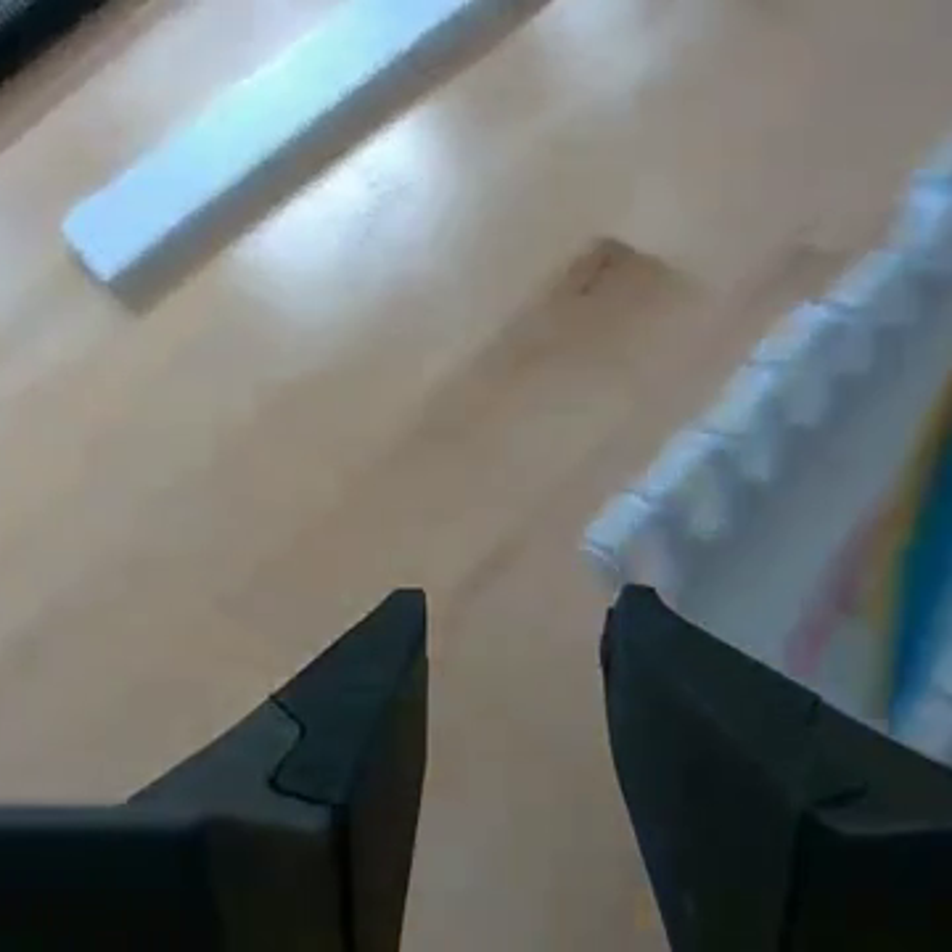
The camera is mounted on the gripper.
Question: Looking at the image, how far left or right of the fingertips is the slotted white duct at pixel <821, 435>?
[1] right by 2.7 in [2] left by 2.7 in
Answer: 1

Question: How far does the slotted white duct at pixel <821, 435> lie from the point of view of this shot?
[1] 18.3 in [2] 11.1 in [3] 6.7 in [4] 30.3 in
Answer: 3

